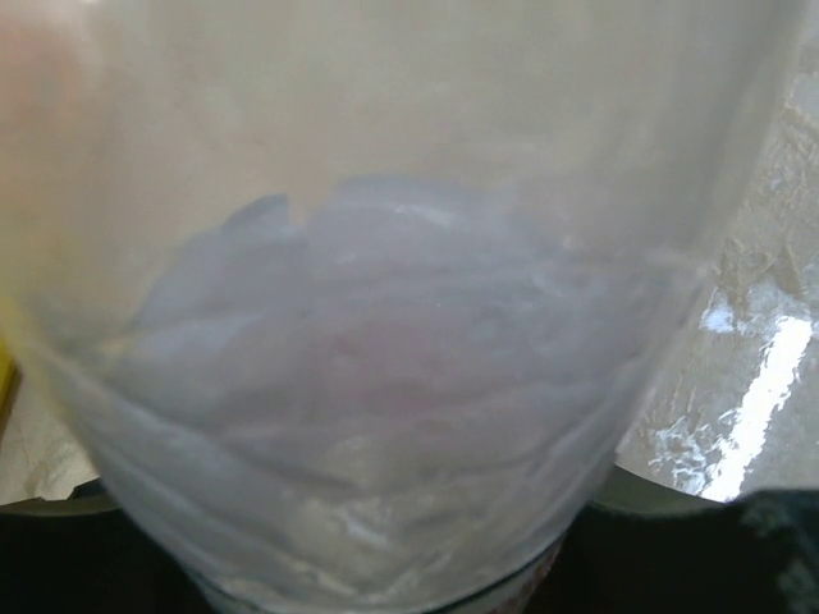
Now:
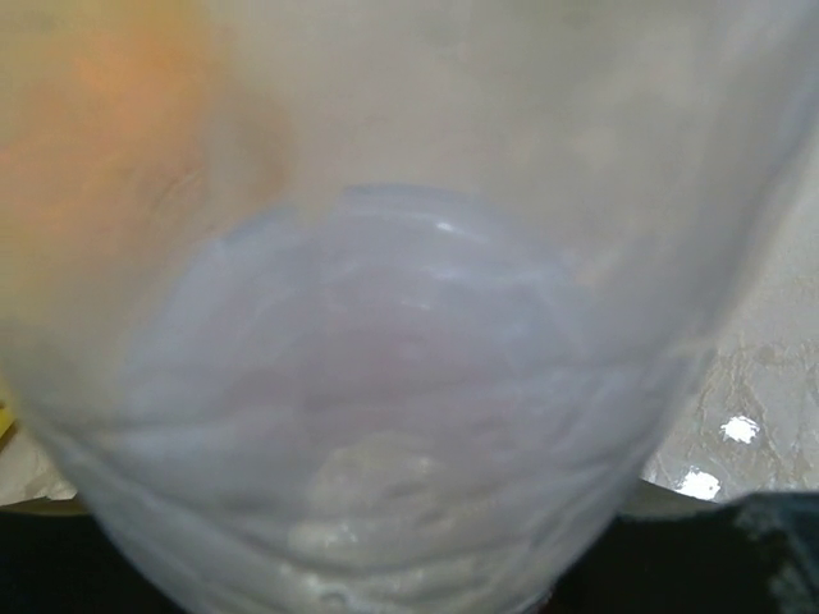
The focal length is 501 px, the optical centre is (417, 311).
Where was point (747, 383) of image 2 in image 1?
[790, 104]
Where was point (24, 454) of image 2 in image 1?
[16, 455]
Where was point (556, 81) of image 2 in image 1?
out of view
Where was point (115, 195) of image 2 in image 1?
[13, 165]
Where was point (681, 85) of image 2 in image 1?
out of view
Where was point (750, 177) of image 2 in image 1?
out of view
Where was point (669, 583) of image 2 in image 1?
on the gripper
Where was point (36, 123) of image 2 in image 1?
out of view
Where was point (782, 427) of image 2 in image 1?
out of view
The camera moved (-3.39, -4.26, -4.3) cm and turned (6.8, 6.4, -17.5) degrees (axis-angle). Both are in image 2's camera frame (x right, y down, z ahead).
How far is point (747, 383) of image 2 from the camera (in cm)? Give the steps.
Same point in image 1: (790, 104)
Lens distortion: small
Corrected for the turn = (790, 104) rotated by (-6.8, -6.4, 17.5) degrees = (733, 282)
Shift in y = 282 − 383 = -101 px
Pixels from centre = 282 − 311 = -29 px
Depth = (focal length × move down − pixels from centre × move ahead) / shift = (501 × (-4.26) − (-29) × (-4.3)) / (-101) = (-2134.26 − 124.7) / (-101) = -2258.96 / (-101) = 22.4 cm
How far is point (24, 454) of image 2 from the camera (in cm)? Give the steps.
Same point in image 1: (16, 455)
Lens distortion: small
Corrected for the turn = (16, 455) rotated by (-6.8, -6.4, 17.5) degrees = (-138, 384)
Shift in x = -138 − 24 = -162 px
Pixels from centre = -138 − 417 = -555 px
Depth = (focal length × move right − pixels from centre × move ahead) / shift = (501 × (-3.39) − (-555) × (-4.3)) / (-162) = (-1698.39 − 2386.5) / (-162) = -4084.89 / (-162) = 25.2 cm
